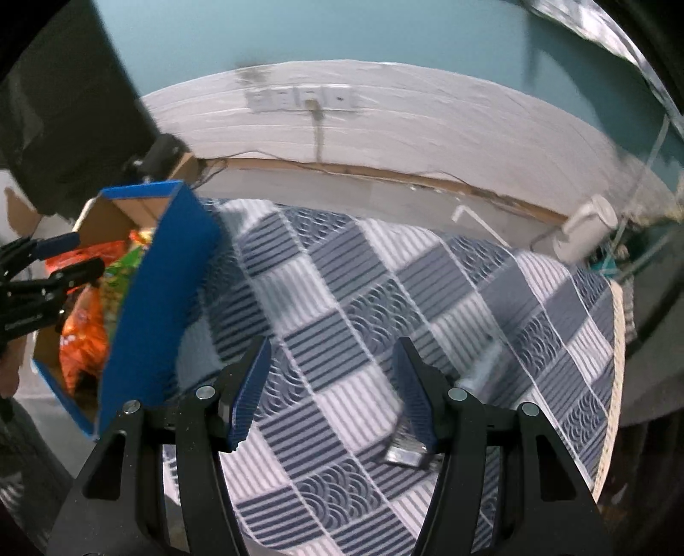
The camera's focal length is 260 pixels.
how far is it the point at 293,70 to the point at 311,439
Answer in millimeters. 805 mm.
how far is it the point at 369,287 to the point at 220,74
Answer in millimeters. 795 mm.
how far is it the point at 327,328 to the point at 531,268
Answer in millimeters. 274 mm.
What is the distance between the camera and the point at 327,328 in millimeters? 286 mm.
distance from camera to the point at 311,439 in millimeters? 239 mm.
